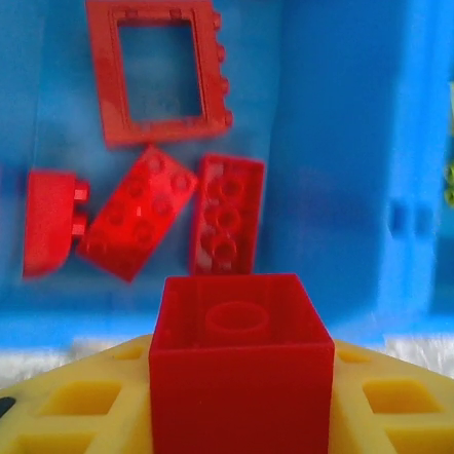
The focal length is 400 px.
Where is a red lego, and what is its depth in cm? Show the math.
Location: (242, 351)
Edge pixels: (149, 364), (333, 364)
Apparent span = 333 - 149 = 184 px
Actual span ≈ 3.0 cm
Depth = focal length · actual span / apparent span = 400 · 3.0 / 184 = 6.5 cm
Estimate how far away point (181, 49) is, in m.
0.213
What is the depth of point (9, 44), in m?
0.146
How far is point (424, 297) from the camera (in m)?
0.139
